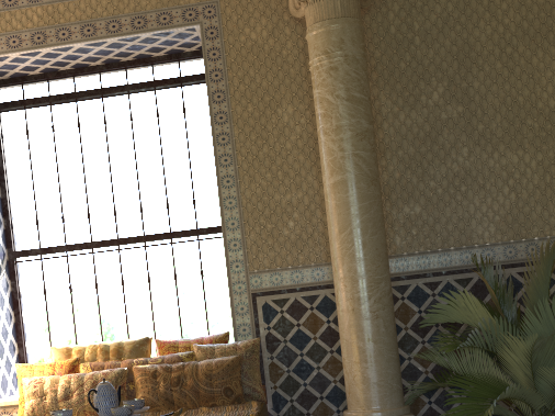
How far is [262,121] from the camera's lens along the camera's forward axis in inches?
431

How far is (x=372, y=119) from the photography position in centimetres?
1013

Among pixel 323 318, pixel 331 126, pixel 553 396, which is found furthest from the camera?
pixel 323 318

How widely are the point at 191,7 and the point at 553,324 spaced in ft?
17.2

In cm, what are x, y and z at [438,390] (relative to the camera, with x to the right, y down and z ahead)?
(174, 197, 1050)

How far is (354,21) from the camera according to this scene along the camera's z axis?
399 inches

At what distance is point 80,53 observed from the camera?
37.9ft

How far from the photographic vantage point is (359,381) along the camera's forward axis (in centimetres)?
969

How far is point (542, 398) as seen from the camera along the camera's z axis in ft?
28.2

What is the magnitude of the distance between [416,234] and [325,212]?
1010 mm

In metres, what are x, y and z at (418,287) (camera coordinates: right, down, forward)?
(1.52, 0.86, 10.64)

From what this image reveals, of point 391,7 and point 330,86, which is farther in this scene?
point 391,7

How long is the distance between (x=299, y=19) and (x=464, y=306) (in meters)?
3.73

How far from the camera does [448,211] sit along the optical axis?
1071cm

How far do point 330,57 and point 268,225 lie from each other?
1956 mm

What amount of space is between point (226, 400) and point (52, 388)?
73.5 inches

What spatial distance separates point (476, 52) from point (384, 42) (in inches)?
38.6

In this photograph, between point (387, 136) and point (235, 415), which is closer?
point (235, 415)

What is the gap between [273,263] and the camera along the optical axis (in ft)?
35.3

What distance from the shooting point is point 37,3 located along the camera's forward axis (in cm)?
1123

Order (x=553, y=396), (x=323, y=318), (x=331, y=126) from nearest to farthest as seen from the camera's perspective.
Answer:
(x=553, y=396) < (x=331, y=126) < (x=323, y=318)

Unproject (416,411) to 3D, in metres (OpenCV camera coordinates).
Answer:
(1.51, 2.20, 10.49)
